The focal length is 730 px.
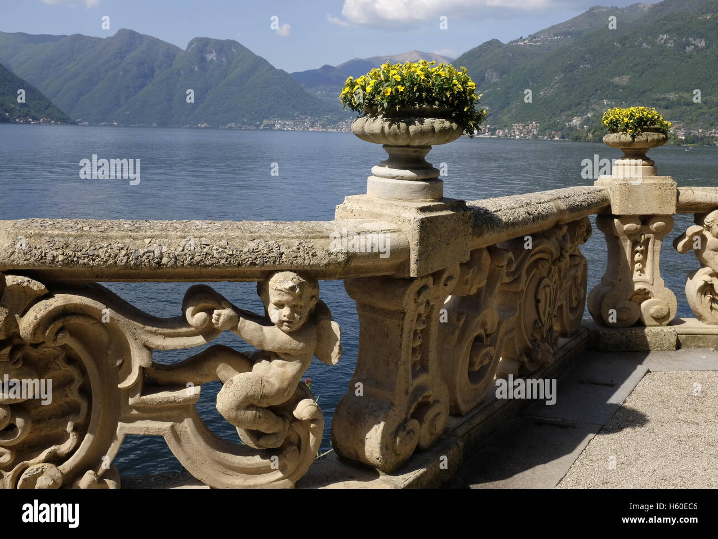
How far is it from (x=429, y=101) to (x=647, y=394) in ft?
10.3

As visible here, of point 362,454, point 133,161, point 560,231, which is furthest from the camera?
point 133,161

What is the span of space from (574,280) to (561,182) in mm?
52826

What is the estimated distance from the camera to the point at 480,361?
4484 millimetres

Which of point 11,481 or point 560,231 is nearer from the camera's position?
point 11,481

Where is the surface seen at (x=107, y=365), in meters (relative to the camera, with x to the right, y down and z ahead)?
(-1.00, 0.38, 2.92)

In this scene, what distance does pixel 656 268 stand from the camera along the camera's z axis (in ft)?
21.6

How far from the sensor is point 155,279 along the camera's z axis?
288cm

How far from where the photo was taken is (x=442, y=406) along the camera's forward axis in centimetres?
395

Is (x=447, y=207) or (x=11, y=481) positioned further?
(x=447, y=207)

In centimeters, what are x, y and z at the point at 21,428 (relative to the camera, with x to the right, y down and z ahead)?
(-129, 61, 281)

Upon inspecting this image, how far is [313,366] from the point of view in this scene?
13774 millimetres

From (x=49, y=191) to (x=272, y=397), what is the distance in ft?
160

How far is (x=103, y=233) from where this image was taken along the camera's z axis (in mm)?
2732

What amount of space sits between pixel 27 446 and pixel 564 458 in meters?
2.88

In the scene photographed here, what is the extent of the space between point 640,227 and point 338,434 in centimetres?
401

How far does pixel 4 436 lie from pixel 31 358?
0.33m

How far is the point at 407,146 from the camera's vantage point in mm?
3609

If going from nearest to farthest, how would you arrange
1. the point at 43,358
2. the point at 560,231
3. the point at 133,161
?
the point at 43,358
the point at 560,231
the point at 133,161

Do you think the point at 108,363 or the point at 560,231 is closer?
the point at 108,363

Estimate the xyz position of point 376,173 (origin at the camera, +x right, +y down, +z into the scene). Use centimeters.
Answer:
(9, -49, 374)

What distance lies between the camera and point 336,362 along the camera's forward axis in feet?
10.6

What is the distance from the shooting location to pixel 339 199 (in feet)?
153
